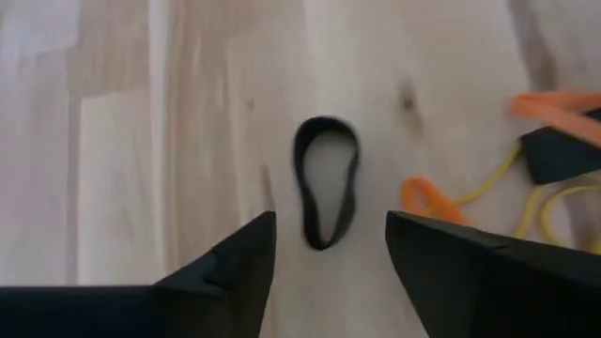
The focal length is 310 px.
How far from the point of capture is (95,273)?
149 millimetres

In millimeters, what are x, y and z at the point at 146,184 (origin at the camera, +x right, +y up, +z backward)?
(-79, -7, -151)

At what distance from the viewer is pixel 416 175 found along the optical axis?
0.421 ft

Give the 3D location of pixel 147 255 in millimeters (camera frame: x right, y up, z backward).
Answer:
(-74, -41, -145)

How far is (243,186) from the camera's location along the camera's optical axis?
0.465 ft

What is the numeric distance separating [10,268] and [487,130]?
242 mm

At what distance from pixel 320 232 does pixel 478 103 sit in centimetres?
8.7

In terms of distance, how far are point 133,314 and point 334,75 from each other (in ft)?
0.418

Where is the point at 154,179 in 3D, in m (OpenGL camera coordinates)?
(-0.074, -0.004, -0.151)

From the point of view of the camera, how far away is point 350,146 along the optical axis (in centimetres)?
13.5

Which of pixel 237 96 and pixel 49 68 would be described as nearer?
pixel 237 96

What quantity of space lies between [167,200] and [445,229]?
0.409 ft

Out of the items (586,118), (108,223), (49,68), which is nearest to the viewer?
(586,118)

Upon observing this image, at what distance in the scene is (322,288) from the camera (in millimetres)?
128

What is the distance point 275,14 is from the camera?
15.3 cm

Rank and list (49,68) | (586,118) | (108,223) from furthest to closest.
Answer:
1. (49,68)
2. (108,223)
3. (586,118)

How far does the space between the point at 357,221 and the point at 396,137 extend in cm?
4.0

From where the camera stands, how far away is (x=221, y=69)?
6.06 inches

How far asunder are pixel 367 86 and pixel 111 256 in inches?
5.85

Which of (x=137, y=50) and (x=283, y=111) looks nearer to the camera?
(x=283, y=111)

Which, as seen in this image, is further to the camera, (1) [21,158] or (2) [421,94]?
(1) [21,158]

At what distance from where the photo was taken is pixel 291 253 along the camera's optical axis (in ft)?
0.435

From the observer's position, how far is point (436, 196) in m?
0.125
